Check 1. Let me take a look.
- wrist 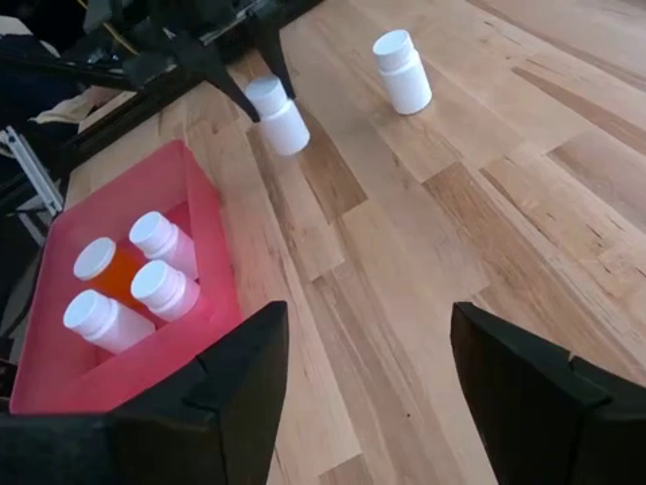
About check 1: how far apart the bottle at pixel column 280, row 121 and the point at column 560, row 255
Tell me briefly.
Around 0.27m, point to point.

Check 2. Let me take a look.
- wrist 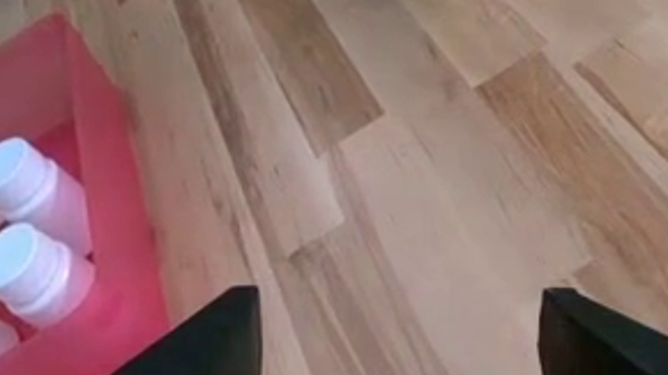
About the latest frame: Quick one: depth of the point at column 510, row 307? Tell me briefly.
Close to 0.30m.

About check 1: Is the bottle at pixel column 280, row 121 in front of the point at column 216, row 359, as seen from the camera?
No

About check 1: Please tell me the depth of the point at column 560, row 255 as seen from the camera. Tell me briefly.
Roughly 0.29m from the viewpoint.

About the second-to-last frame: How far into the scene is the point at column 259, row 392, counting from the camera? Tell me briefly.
The camera is 0.08m from the point at column 259, row 392.

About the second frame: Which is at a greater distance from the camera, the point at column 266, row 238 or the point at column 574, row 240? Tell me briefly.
The point at column 266, row 238 sits farther back.

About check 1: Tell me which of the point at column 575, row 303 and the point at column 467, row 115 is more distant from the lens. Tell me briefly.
Looks like the point at column 467, row 115.

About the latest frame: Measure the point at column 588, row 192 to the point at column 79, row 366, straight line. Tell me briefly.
roughly 0.24m

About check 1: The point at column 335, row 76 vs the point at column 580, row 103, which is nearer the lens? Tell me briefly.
The point at column 580, row 103 is the nearer one.

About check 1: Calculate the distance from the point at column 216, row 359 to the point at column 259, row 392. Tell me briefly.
That's roughly 0.01m.

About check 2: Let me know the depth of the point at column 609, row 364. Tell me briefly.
0.08m.

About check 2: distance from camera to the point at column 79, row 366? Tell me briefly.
0.34m or so.

